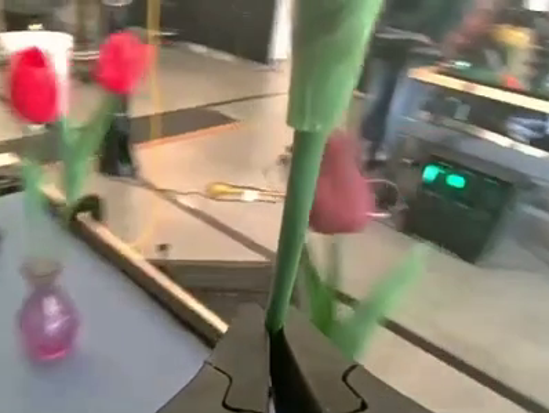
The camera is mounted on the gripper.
<question>If a depth image from this camera shows near things brighter, would the pink vase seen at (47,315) appear brighter than the flower seen at (35,90)? Format: JSON</question>
<answer>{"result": "no"}</answer>
<question>If a horizontal line sweeps down the photo from its top edge, which would it touch first, the pink vase or the flower seen at (35,90)? Format: JSON</question>
<answer>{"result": "the flower"}</answer>
<question>Panning which way, left or right, would be sensible if you want the pink vase centred in the shot? Format: JSON</question>
<answer>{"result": "left"}</answer>
<question>For an observer way out past the pink vase and the flower seen at (35,90), facing the camera, which would be the foreground object, the flower seen at (35,90) or the pink vase? Format: JSON</question>
<answer>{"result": "the pink vase"}</answer>
